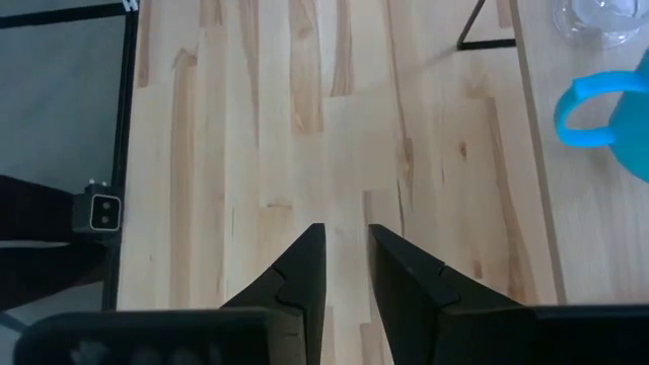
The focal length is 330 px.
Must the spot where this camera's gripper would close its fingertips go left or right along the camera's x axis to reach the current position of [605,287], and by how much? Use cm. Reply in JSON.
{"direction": "right", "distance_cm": 19.5}

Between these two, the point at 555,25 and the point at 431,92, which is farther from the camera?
the point at 431,92

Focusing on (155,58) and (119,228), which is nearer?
(119,228)

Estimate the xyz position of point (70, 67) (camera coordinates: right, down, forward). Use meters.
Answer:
(-0.938, -0.430, 1.214)

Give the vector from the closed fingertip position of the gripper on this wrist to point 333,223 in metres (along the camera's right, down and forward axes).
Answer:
(0.003, 0.033, 0.304)

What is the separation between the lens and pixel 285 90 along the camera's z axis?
0.45 metres

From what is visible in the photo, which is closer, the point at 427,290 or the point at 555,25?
the point at 427,290

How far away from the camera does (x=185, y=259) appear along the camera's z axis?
424 millimetres

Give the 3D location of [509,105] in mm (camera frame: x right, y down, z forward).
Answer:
(240, -98, 419)

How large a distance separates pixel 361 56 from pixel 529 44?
222 mm

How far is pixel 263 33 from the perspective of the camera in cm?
47.4

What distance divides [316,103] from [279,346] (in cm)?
42.8

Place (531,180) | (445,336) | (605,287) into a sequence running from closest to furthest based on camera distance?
(445,336) → (605,287) → (531,180)

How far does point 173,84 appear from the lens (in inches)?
18.63

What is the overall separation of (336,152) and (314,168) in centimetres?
3.5

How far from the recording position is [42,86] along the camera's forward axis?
1.22 meters

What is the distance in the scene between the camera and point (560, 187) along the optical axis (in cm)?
25.2

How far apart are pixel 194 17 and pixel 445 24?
1.197 ft

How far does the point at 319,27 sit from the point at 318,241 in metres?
0.44

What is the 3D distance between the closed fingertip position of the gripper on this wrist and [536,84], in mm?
249

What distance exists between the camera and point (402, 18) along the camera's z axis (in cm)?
45.5

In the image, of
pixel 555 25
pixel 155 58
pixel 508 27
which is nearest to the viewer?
pixel 555 25

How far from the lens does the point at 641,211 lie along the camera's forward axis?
243 millimetres

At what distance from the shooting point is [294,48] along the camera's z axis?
0.46 metres

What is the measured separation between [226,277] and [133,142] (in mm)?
234

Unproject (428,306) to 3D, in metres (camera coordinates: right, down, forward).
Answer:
(0.021, 0.025, 0.066)

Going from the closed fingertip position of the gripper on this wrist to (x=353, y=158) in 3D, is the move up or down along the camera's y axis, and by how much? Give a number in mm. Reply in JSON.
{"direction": "up", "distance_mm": 50}
